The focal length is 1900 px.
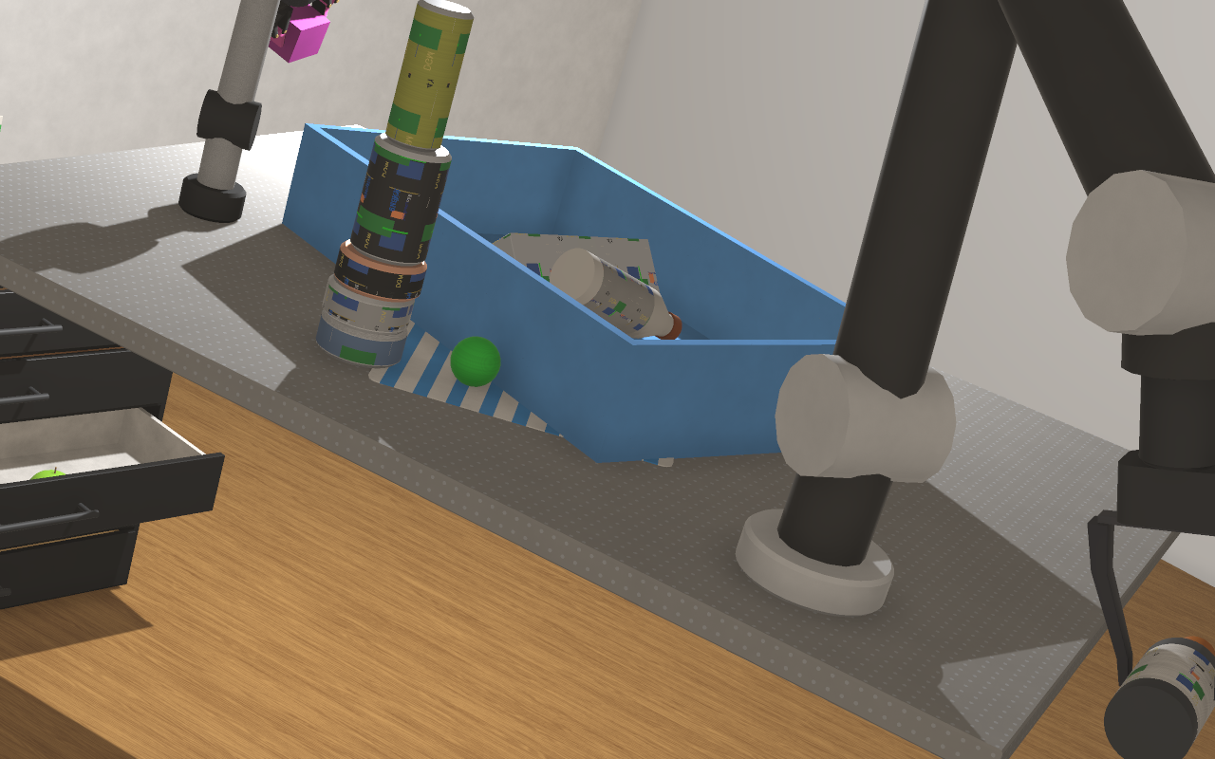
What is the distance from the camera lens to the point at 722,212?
552.4 centimetres

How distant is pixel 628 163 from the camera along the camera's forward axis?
573.1 cm

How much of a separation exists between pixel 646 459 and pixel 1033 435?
61.9 centimetres

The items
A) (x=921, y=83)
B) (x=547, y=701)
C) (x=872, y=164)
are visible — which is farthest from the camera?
(x=872, y=164)

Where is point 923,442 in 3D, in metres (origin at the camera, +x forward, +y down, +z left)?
(1.568, 0.052, -0.260)

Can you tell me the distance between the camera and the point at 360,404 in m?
1.73

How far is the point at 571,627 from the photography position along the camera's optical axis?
352.2cm

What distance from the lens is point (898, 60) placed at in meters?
5.11

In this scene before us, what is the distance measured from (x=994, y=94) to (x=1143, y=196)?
0.34 meters

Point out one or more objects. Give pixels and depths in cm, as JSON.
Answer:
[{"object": "can", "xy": [378, 276], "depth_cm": 178.0}]

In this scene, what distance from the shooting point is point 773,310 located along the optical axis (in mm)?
2123

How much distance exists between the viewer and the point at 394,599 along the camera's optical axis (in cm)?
343.2

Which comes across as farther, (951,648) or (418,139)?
(418,139)

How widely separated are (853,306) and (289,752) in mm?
1616

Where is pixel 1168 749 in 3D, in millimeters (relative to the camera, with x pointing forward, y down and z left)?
(1224, 239, -361)

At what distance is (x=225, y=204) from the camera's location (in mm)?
2094

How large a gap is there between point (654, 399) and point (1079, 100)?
59.0 cm

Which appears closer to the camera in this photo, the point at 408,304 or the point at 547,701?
the point at 408,304
